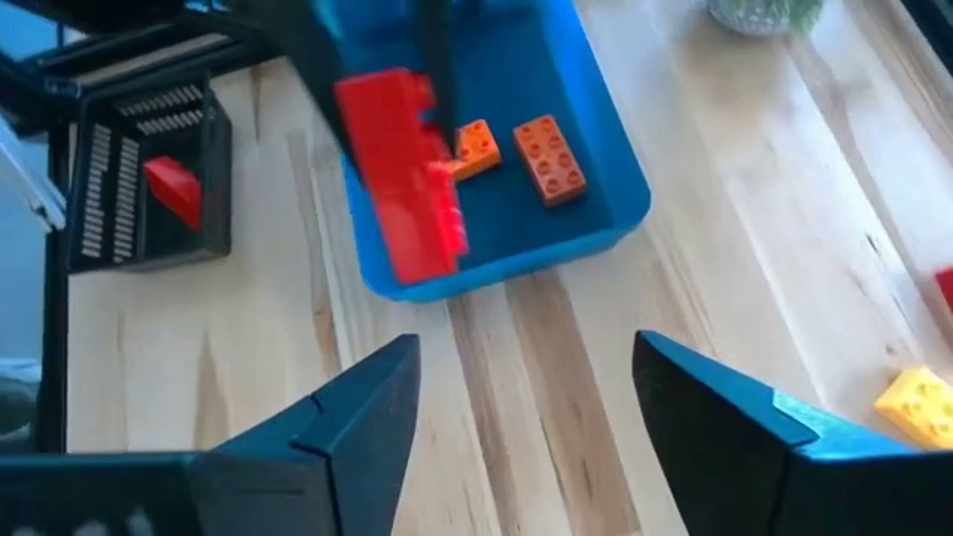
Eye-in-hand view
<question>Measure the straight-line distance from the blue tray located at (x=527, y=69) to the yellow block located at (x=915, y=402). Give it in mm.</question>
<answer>353 millimeters.</answer>
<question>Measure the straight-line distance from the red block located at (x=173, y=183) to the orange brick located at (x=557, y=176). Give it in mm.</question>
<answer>306 millimeters.</answer>
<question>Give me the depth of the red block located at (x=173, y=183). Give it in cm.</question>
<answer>38.6 centimeters.</answer>
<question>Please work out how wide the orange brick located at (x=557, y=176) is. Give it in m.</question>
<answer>0.032 meters.</answer>
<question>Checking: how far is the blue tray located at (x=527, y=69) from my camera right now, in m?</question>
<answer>0.406 meters.</answer>
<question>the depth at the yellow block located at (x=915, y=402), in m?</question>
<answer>0.285 meters.</answer>
